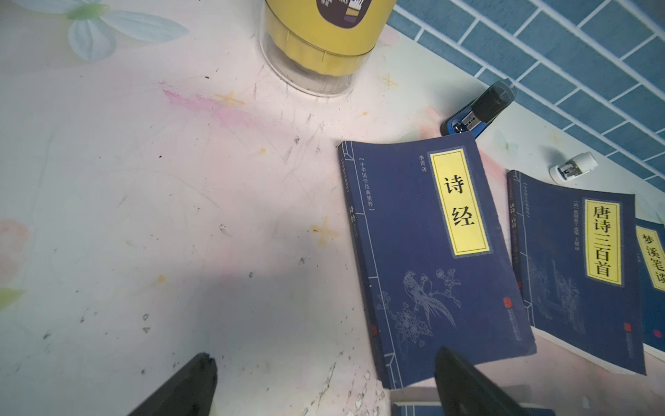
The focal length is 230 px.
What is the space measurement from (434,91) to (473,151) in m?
0.14

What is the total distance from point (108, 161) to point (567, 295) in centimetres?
41.3

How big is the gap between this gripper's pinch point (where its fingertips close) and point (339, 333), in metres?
0.07

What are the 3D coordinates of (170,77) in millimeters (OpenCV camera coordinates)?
(-127, -111, 191)

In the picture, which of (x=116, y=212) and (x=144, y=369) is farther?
(x=116, y=212)

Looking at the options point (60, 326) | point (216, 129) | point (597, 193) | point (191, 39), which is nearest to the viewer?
point (60, 326)

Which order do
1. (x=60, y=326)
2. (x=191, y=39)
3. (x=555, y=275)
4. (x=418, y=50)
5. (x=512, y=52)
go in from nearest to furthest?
(x=60, y=326)
(x=191, y=39)
(x=555, y=275)
(x=418, y=50)
(x=512, y=52)

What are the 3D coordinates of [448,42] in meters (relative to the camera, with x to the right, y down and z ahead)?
(0.194, -0.265, 0.367)

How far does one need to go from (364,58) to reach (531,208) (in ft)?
0.81

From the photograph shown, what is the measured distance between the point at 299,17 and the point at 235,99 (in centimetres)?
7.9

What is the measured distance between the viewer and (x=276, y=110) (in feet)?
0.70

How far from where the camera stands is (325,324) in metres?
0.16

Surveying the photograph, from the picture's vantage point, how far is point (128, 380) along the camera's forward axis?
12.0 centimetres

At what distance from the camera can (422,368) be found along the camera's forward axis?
16.3 cm

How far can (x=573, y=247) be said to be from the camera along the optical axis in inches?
10.18

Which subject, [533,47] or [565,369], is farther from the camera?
[533,47]

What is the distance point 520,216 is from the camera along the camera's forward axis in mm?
263

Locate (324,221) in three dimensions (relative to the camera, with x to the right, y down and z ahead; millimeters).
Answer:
(-1, 0, 190)

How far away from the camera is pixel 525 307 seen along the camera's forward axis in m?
0.22

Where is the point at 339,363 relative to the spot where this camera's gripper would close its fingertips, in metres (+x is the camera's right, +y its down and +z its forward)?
(0.009, 0.038, 0.061)

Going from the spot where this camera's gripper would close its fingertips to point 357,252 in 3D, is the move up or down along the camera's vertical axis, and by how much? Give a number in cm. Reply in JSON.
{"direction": "up", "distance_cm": 2.8}

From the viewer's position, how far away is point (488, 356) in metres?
0.18

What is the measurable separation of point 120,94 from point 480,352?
326 millimetres

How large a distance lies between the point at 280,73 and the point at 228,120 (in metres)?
0.07

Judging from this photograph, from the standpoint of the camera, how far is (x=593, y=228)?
10.36 inches

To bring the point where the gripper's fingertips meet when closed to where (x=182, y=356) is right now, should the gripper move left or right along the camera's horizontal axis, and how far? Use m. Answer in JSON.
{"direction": "left", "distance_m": 0.080}

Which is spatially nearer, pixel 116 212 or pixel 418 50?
pixel 116 212
